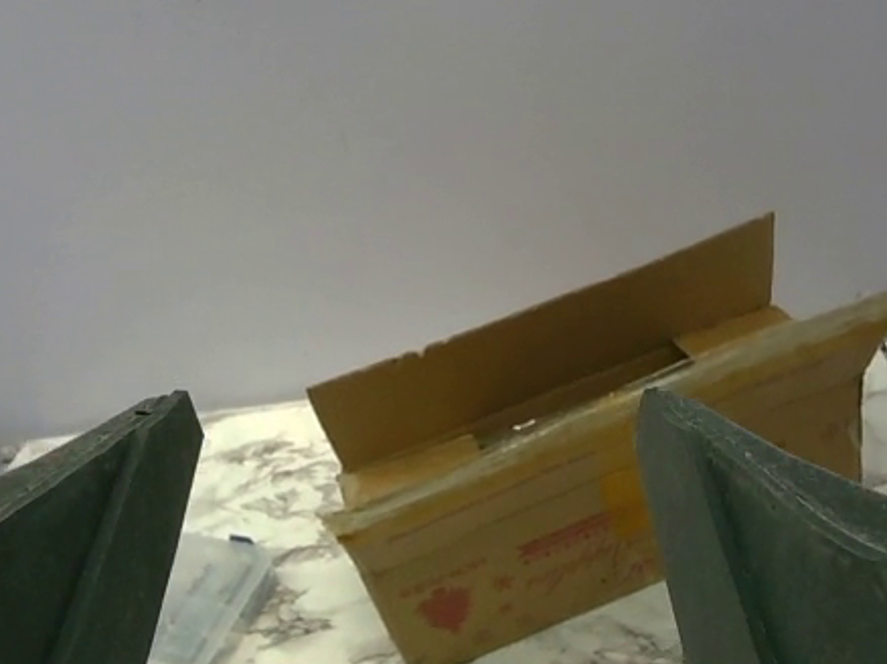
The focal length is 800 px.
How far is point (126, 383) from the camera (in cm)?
105.7
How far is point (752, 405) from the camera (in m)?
0.571
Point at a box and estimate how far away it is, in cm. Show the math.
Location: (493, 519)
Edges: (343, 542), (881, 338)
Span in the image = √((881 - 343)² + (542 - 338)²) = 575 px
True span ≈ 40.4 cm
Distance from the camera = focal length · true span / span in the image = 800 · 40.4 / 575 = 56.2 cm
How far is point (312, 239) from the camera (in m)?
0.895
